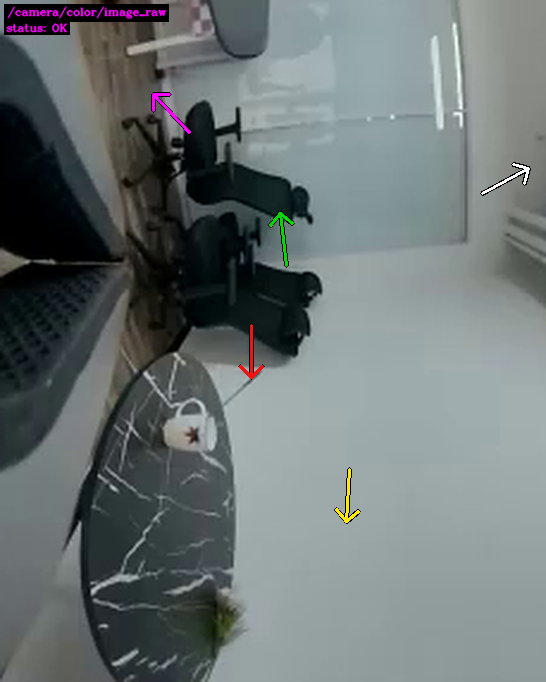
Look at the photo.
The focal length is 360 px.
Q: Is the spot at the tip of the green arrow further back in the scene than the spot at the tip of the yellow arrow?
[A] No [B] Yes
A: [B] Yes
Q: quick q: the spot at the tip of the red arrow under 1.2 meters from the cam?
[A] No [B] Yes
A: [A] No
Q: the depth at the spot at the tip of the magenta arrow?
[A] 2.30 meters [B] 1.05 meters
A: [A] 2.30 meters
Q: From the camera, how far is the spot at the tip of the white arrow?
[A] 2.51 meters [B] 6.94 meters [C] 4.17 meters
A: [A] 2.51 meters
